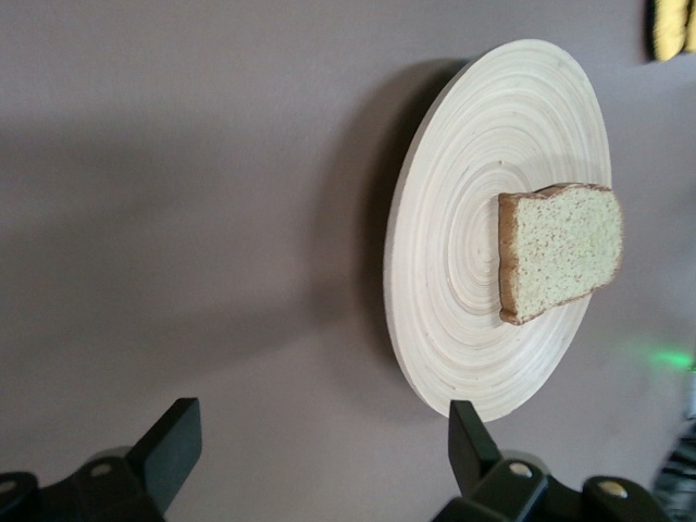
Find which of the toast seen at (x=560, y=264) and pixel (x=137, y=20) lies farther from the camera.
The toast seen at (x=560, y=264)
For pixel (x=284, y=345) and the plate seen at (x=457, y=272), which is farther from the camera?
The plate seen at (x=457, y=272)
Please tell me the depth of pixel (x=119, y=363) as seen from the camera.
20.4 centimeters
